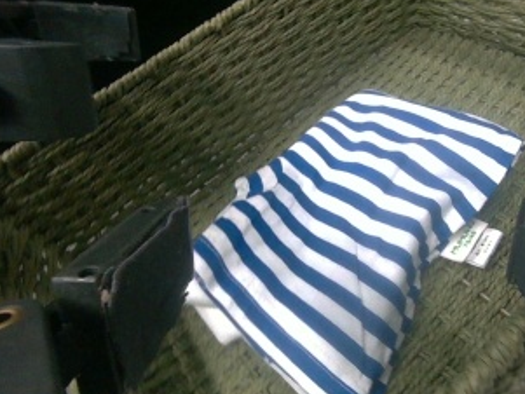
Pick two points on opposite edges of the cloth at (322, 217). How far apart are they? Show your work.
Actual span ≈ 12.4 cm
Endpoints: (248, 175), (421, 273)
Apparent span = √((421 - 248)² + (273 - 175)²) = 199 px
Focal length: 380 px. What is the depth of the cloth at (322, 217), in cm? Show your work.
Distance = focal length · actual span / apparent span = 380 · 12.4 / 199 = 23.7 cm
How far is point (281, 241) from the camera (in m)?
0.228
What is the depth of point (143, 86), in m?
0.247
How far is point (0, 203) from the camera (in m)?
0.230
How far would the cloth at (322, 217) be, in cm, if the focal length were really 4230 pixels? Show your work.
Distance = focal length · actual span / apparent span = 4230 · 12.4 / 199 = 263.6 cm
